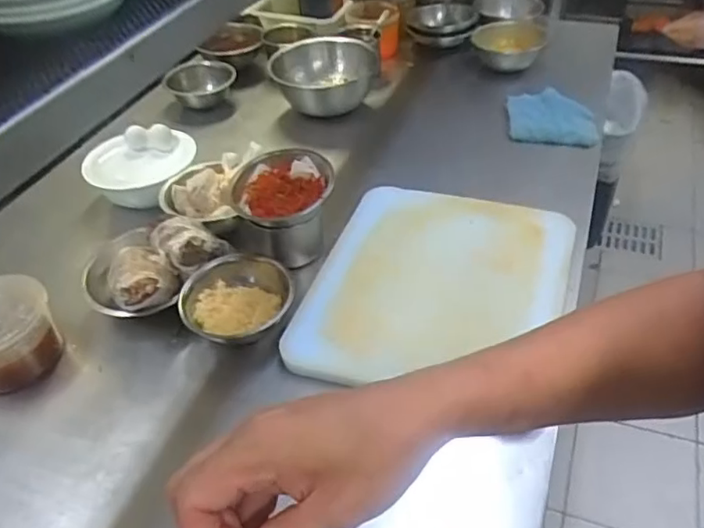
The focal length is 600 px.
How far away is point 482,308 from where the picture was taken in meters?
0.878

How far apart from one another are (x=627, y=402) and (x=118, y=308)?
66.1 centimetres

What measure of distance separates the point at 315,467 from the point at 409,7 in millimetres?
1445

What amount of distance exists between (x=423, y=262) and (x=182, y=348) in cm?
36.4

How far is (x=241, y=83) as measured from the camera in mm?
1416

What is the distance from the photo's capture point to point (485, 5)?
1.436 metres

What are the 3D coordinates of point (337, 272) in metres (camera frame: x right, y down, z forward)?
(-0.020, 0.012, 0.899)

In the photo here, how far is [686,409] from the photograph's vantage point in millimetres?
410

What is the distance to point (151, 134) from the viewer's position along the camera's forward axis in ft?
3.566

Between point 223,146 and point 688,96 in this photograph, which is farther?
point 688,96

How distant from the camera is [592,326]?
1.242 ft

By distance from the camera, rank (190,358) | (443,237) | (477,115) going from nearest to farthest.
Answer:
(190,358), (443,237), (477,115)

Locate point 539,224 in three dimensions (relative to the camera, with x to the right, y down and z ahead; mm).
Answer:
(282, -59, 891)

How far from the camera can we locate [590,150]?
3.490 feet

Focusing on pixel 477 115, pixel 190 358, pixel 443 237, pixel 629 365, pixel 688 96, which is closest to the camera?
pixel 629 365

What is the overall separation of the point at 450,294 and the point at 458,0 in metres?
0.903

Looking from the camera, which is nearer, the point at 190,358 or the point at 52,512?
the point at 52,512

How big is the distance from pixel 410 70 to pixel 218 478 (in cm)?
119.5

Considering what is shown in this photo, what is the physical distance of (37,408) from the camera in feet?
2.572

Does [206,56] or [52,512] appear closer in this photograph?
[52,512]

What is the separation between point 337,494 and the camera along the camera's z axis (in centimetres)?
28.3

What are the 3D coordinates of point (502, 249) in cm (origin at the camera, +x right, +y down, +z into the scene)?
(22.8, -2.2, 89.7)

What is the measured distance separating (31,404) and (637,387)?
2.405ft
